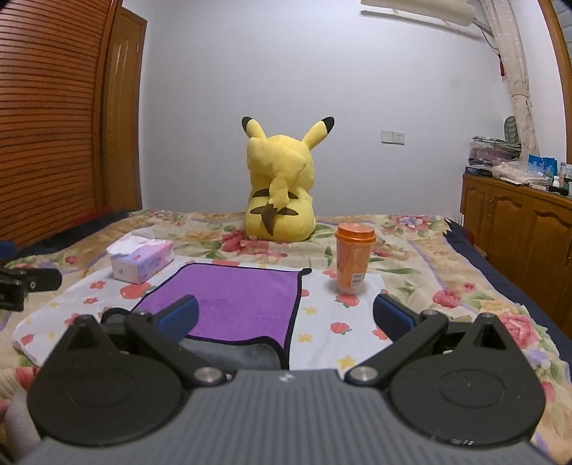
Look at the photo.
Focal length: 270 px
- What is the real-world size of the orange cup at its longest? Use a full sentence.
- The object referred to as the orange cup is roughly 146 mm long.
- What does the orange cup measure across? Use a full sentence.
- To grasp the orange cup, the gripper must open about 66 mm.
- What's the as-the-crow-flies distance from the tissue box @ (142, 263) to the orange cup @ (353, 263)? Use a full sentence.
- A straight line from the tissue box to the orange cup would be 448 mm long.
